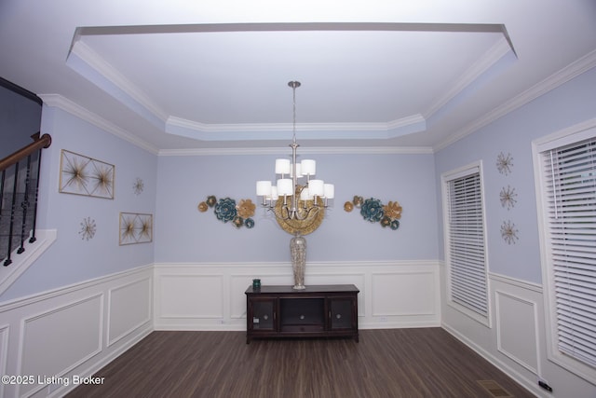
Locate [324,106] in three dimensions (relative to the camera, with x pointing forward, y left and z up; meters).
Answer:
(3.32, -0.30, 1.05)

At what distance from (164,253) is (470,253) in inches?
160

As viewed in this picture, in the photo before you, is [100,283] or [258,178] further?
[258,178]

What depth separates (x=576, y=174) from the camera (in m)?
2.22

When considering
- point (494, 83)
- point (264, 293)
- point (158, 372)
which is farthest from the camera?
point (264, 293)

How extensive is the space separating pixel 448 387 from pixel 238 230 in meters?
3.00

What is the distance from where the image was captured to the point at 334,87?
286 centimetres

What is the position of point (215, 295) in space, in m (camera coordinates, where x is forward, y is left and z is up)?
(4.13, 1.17, -1.37)

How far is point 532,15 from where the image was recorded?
65.1 inches

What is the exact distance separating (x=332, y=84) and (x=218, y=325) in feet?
11.4

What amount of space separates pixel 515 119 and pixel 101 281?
4426 millimetres

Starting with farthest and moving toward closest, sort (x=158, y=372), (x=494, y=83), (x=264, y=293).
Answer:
1. (x=264, y=293)
2. (x=158, y=372)
3. (x=494, y=83)

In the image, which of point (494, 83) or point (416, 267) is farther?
point (416, 267)

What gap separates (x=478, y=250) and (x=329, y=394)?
227 centimetres

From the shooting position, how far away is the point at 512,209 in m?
2.80

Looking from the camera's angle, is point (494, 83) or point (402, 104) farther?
point (402, 104)

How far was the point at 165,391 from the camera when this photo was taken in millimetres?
2596

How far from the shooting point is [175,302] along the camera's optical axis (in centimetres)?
413

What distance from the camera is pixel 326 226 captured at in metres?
4.24

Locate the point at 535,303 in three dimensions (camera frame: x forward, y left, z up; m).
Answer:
(2.53, -2.05, -0.90)

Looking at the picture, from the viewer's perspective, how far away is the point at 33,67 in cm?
212

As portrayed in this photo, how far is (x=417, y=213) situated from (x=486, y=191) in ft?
3.94

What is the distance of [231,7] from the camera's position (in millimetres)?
1637
